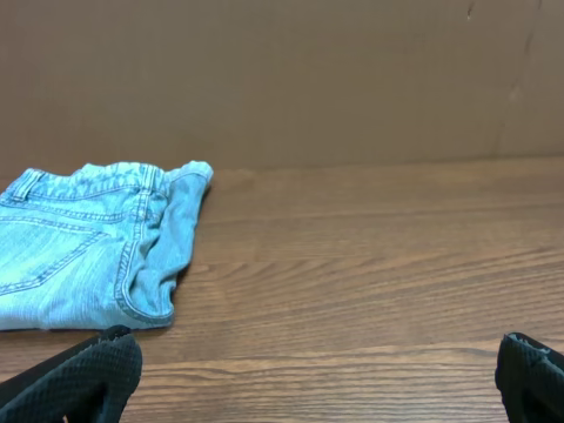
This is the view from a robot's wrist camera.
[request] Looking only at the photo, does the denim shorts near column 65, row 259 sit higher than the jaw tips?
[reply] yes
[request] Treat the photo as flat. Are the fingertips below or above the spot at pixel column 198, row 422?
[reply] above
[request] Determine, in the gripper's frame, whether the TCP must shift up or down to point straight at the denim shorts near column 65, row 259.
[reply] down
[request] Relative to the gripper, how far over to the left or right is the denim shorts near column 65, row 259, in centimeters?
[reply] 23.3 cm left
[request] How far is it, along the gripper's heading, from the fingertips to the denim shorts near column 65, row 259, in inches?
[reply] 8.7 in
